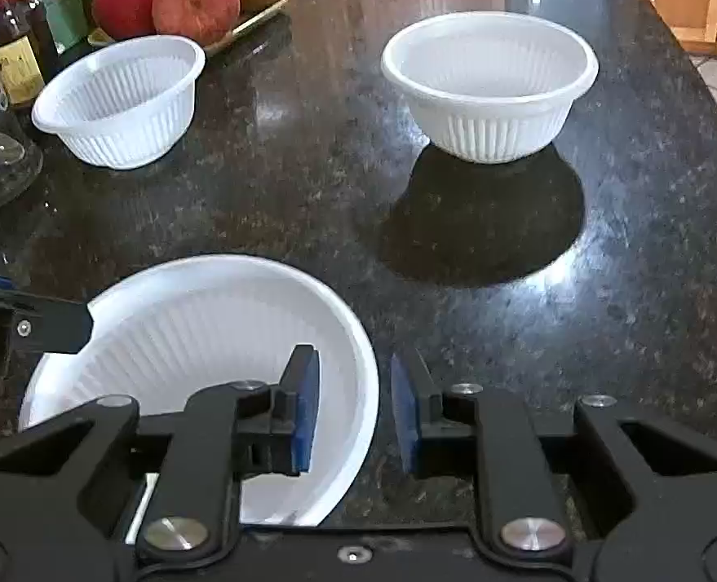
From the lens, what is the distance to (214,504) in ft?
0.211

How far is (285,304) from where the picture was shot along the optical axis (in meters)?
0.197

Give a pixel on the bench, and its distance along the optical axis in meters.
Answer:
(670, 328), 0.263 meters

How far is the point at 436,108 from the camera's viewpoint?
1.041 feet

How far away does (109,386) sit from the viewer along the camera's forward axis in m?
0.204

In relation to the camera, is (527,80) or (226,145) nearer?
(527,80)

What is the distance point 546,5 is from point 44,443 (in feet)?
1.926

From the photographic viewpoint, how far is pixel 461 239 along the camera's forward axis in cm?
32.1

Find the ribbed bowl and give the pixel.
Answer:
[121,99]

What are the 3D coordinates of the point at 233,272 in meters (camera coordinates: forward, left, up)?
(0.204, 0.042, 0.006)

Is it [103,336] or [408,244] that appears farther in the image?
[408,244]

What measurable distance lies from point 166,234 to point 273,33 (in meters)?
0.280

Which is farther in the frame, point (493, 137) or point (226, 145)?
point (226, 145)

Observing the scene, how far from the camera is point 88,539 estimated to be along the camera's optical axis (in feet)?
0.183

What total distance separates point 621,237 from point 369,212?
0.466 ft

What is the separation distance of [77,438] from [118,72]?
421 mm

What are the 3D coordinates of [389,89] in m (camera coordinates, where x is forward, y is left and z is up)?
(0.439, -0.023, 0.151)

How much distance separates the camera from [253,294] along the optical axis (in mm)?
202

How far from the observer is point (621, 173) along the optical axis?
0.344m
